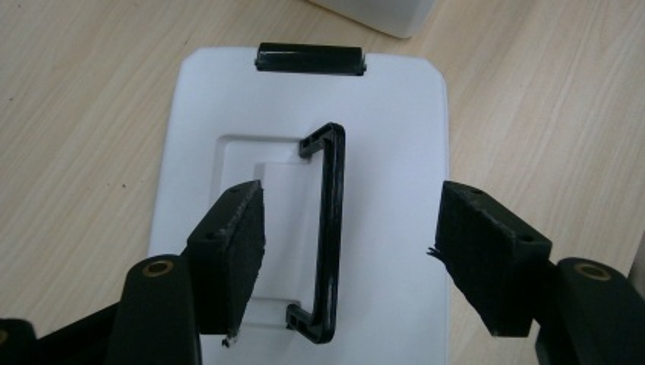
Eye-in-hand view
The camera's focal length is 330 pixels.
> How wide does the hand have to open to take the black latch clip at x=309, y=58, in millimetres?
18 mm
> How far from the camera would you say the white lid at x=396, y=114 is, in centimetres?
20.2 cm
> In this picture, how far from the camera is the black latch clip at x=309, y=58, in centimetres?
20.8 cm
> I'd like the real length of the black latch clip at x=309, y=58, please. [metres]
0.067 m
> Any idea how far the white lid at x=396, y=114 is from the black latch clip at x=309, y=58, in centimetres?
6.5 cm
